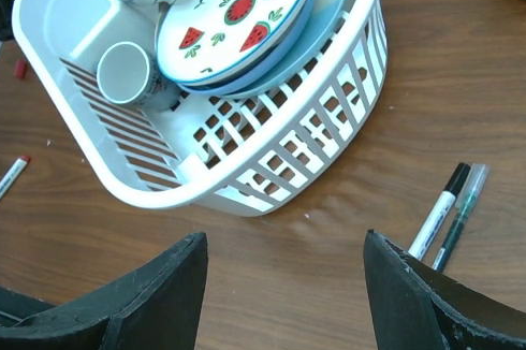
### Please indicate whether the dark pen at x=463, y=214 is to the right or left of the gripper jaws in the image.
right

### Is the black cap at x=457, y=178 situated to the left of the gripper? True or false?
false

